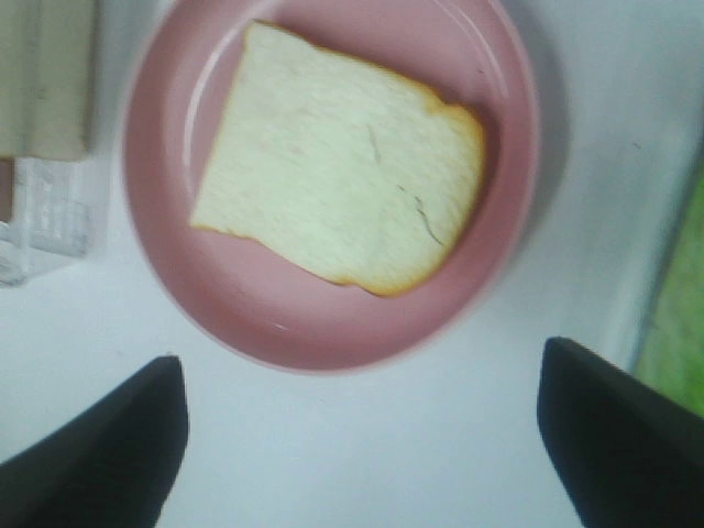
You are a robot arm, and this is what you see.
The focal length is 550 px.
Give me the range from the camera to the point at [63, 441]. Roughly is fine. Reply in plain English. The point at [63, 441] is at a depth of 0.08 m.
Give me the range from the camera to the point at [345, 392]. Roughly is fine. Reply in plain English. The point at [345, 392] is at a depth of 0.29 m.
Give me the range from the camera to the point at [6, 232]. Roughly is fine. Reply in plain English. The point at [6, 232] is at a depth of 0.36 m.
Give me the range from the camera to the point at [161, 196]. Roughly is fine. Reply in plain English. The point at [161, 196] is at a depth of 0.29 m.
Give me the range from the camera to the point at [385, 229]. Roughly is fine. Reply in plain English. The point at [385, 229] is at a depth of 0.24 m.
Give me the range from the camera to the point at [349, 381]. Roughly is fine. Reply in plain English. The point at [349, 381] is at a depth of 0.29 m.
